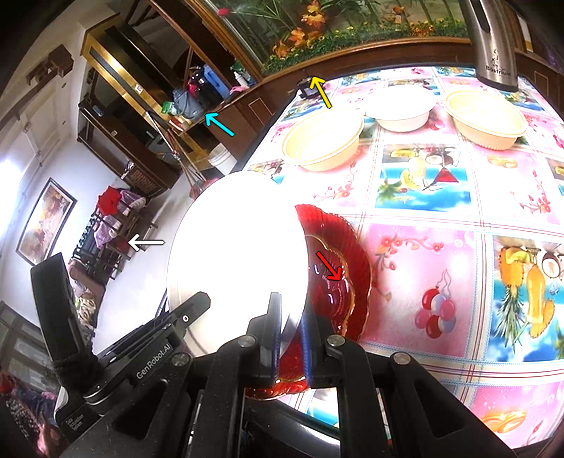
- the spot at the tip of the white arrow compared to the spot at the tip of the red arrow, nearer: the spot at the tip of the red arrow
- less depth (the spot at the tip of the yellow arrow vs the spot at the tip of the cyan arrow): the spot at the tip of the yellow arrow
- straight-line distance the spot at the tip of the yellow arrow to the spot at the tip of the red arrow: 58.5 centimetres
